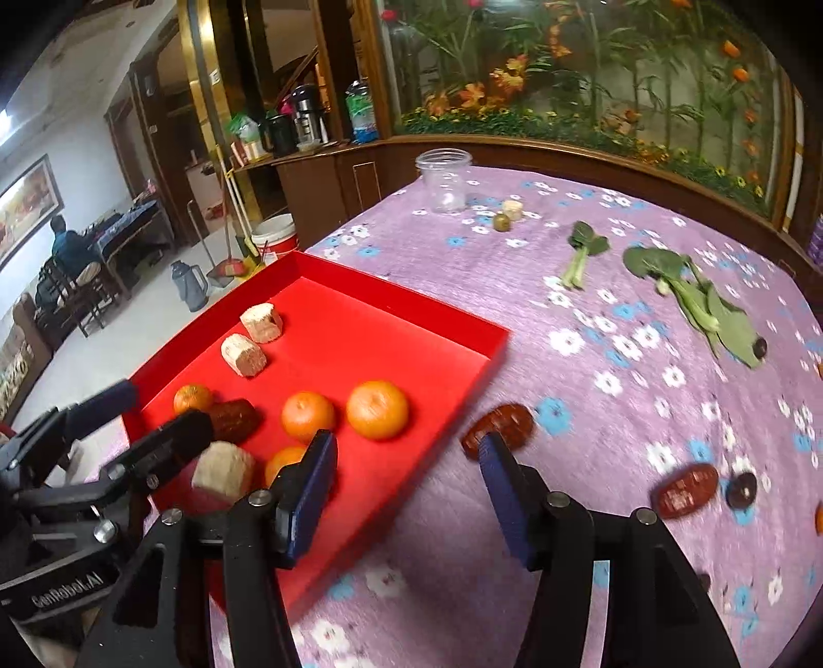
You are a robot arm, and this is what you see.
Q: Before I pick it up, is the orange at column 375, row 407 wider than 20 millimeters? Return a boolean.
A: True
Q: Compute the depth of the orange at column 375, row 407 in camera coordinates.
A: 17.5 centimeters.
